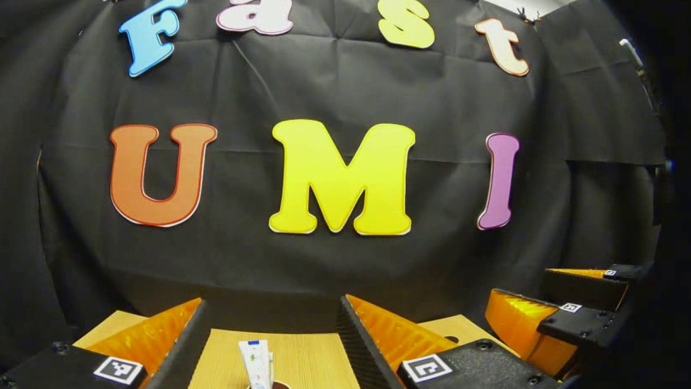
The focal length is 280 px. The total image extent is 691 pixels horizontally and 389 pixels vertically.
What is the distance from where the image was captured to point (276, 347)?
1.698 feet

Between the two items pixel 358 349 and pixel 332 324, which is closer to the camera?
pixel 358 349

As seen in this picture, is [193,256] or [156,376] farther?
[193,256]

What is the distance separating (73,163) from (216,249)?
483mm

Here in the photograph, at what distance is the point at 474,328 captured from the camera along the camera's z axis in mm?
633

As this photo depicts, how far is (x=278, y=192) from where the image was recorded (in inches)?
23.37

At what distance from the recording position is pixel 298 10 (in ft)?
2.027

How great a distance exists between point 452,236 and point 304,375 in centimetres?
50.7

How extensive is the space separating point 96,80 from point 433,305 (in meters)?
1.210

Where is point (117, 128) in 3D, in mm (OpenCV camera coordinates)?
(-587, -202, 499)

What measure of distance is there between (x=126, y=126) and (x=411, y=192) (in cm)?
76.0

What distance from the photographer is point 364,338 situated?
10.5 centimetres

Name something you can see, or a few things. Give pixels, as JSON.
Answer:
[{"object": "thin pale toothbrush", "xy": [272, 370]}]

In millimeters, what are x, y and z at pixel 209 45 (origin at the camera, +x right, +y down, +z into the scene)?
(-353, -481, 573)

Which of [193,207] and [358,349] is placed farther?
[193,207]

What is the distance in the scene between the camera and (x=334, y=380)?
1.399ft

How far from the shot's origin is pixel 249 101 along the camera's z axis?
589 mm

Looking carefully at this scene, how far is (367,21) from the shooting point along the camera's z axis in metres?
0.637
